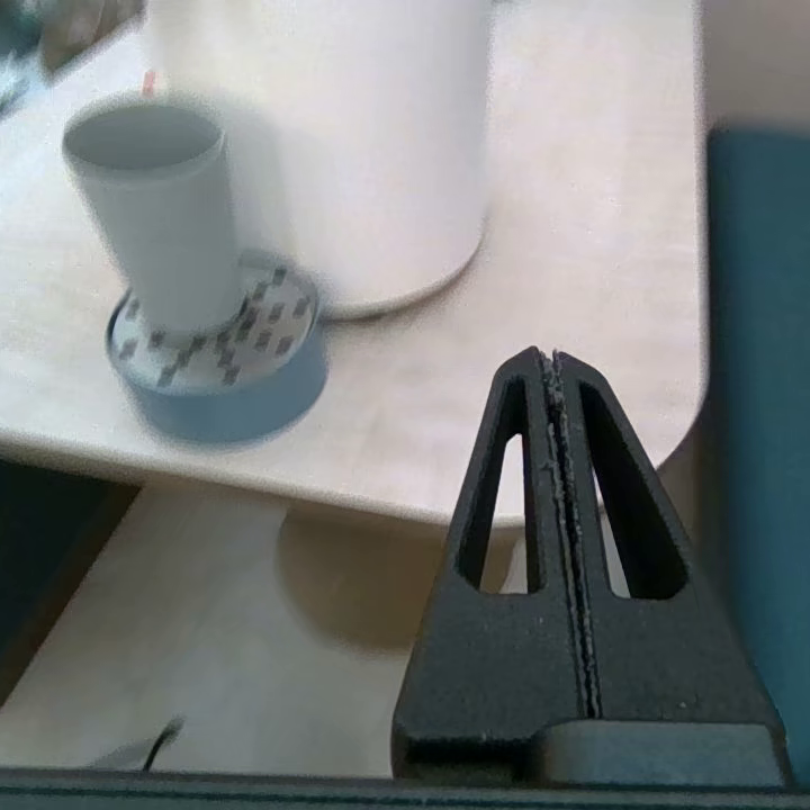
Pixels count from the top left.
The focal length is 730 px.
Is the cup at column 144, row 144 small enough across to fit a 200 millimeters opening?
Yes.
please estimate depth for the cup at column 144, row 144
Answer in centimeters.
About 38.3 centimeters.
